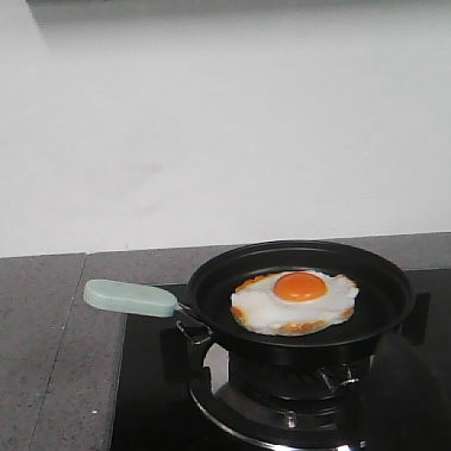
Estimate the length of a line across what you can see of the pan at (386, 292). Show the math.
Real size ≈ 22.5 cm
Opposite edges: (92, 304), (412, 304)
Apparent size = 412 - 92 = 320 px
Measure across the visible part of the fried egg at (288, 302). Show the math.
Real size ≈ 9.2 cm
Opposite edges: (231, 302), (354, 302)
Apparent size = 354 - 231 = 123 px
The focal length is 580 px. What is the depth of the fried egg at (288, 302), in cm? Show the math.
Distance = focal length × real size / apparent size = 580 × 9.2 / 123 = 43.4 cm
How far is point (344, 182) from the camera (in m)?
0.698
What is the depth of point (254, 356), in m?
0.390
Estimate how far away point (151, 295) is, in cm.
40.1
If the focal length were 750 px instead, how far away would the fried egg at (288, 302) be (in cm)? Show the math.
Distance = focal length × real size / apparent size = 750 × 9.2 / 123 = 56.1 cm
